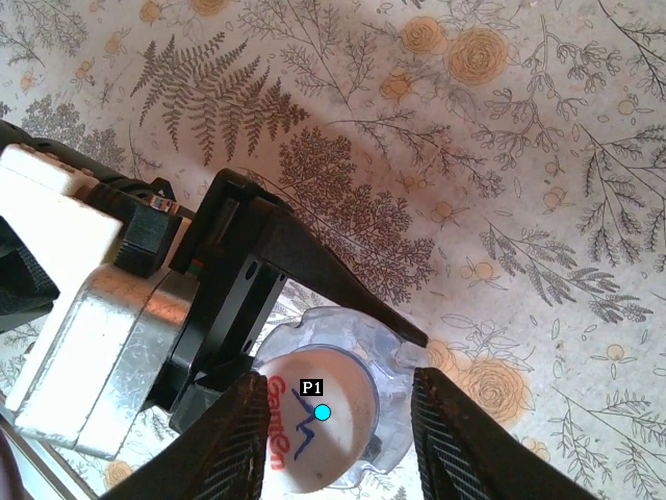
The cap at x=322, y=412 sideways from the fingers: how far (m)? 0.005 meters left.
